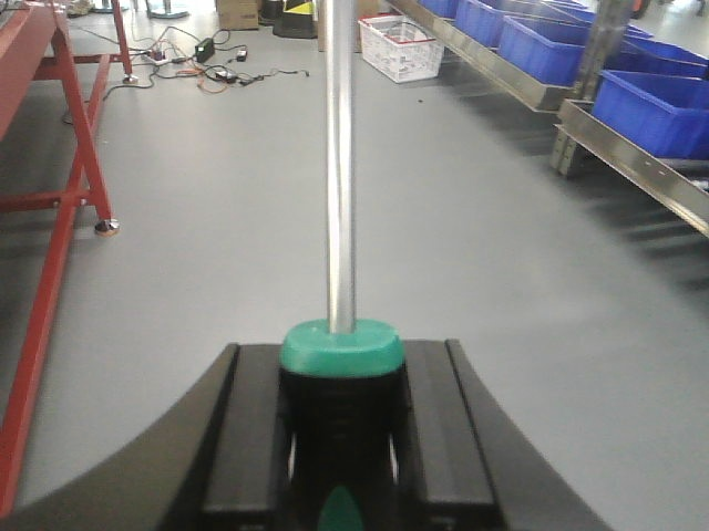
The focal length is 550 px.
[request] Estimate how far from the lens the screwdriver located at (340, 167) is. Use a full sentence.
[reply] Seen from the camera, the screwdriver located at (340, 167) lies at a depth of 10.2 cm.
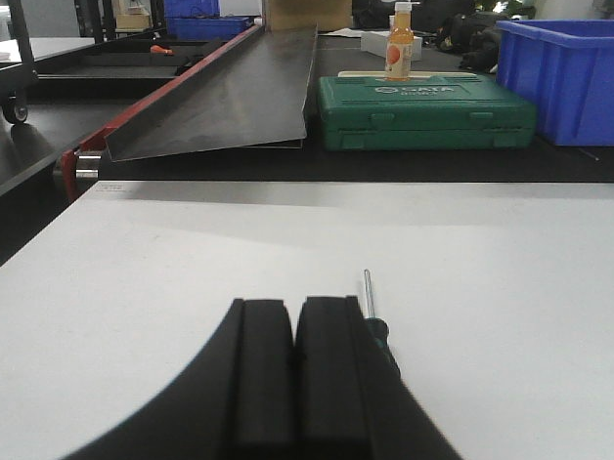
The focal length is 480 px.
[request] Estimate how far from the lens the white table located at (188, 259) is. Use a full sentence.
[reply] Seen from the camera, the white table located at (188, 259) lies at a depth of 56.1 cm.
